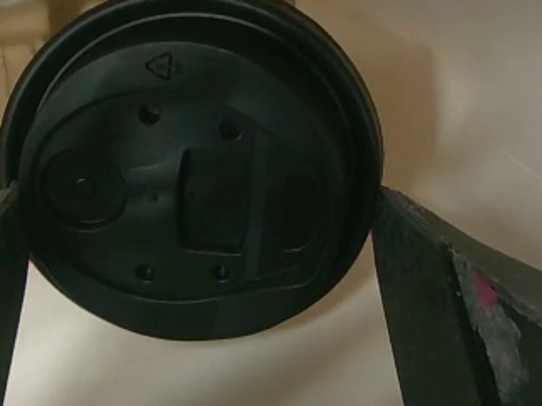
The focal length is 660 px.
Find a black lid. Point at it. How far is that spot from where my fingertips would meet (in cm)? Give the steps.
Where the fingertips would meet: at (202, 208), depth ≈ 14.9 cm
Black lid: at (189, 144), depth ≈ 14.0 cm
Forward = object depth - fingertip depth = 14.0 - 14.9 = -0.9 cm
Right of the fingertips ≈ -0.3 cm
Down from the fingertips ≈ -1.5 cm
Distance = sqrt(forward^2 + right^2 + down^2) = sqrt((-0.9)^2 + (-0.3)^2 + (-1.5)^2) = 1.8 cm
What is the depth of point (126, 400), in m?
0.279
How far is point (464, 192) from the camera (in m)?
0.315
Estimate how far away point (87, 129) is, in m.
0.141
